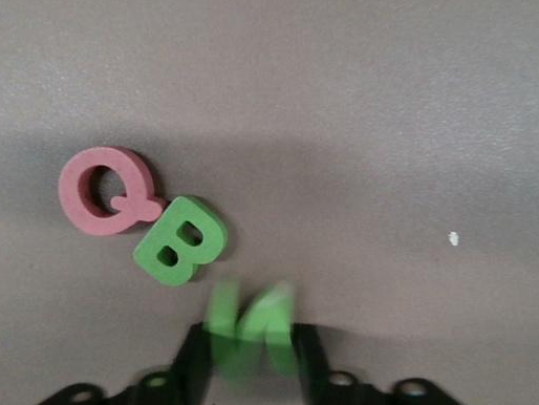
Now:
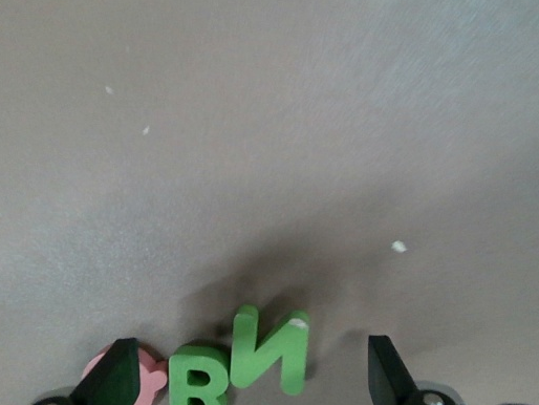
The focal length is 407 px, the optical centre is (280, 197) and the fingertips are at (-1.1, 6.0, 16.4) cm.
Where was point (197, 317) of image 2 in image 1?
[226, 179]
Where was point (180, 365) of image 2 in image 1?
[182, 211]
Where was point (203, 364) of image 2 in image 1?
[206, 225]
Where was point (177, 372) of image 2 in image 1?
[174, 216]
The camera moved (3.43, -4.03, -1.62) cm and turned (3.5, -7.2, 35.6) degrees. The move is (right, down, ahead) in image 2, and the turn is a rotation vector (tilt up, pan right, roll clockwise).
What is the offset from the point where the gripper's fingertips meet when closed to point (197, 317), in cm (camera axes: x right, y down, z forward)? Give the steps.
Same point in image 1: (226, 179)
Lens distortion: small
Without the rotation = (226, 179) rotated by (-3.5, 7.2, -35.6) degrees = (281, 222)
Shift in y = 222 - 317 = -95 px
Pixels from centre = 222 - 197 = 25 px
Depth = (focal length * move down - pixels from centre * move ahead) / shift = (407 * (-4.03) - 25 * (-1.62)) / (-95) = (-1640.21 - (-40.5)) / (-95) = -1599.71 / (-95) = 16.8 cm
Right of the camera = (x - centre x) * depth / focal length = (197 - 280) * 16.8 / 407 = -3.4 cm
Down from the camera = (y - centre y) * depth / focal length = (317 - 197) * 16.8 / 407 = 5.0 cm
From the fingertips = (right, down, depth) - fingertips = (-3.4, 5.0, 16.8) - (-1.1, 6.0, 16.4) = (-2.3, -1.0, 0.4) cm
Is that point where the fingertips would close? maybe
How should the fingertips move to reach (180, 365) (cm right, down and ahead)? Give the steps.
Same point in image 1: (182, 211)
Lens distortion: small
Without the rotation = (182, 211) rotated by (-3.5, 7.2, -35.6) degrees = (265, 273)
Shift in y = 273 - 365 = -92 px
Pixels from centre = 273 - 197 = 76 px
Depth = (focal length * move down - pixels from centre * move ahead) / shift = (407 * (-4.03) - 76 * (-1.62)) / (-92) = (-1640.21 - (-123.12)) / (-92) = -1517.09 / (-92) = 16.5 cm
Right of the camera = (x - centre x) * depth / focal length = (180 - 280) * 16.5 / 407 = -4.1 cm
Down from the camera = (y - centre y) * depth / focal length = (365 - 197) * 16.5 / 407 = 6.8 cm
From the fingertips = (right, down, depth) - fingertips = (-4.1, 6.8, 16.5) - (-1.1, 6.0, 16.4) = (-3.0, 0.8, 0.1) cm
Is that point where the fingertips would close? maybe
